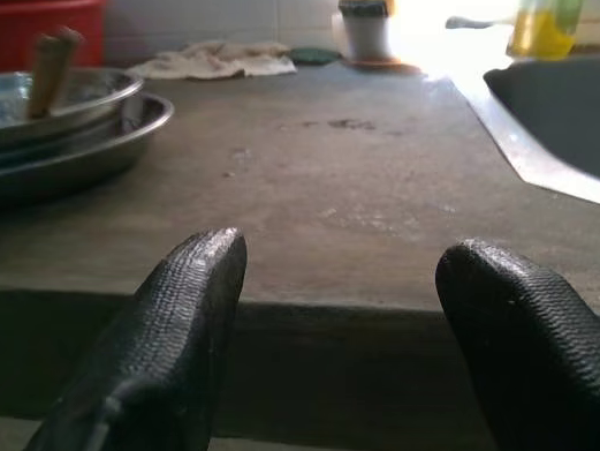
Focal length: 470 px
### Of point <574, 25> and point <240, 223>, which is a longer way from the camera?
point <574, 25>

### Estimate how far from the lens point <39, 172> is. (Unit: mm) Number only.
225

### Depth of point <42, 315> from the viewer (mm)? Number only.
184

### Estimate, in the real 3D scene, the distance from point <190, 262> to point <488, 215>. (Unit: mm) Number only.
168

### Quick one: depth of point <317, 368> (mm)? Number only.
172

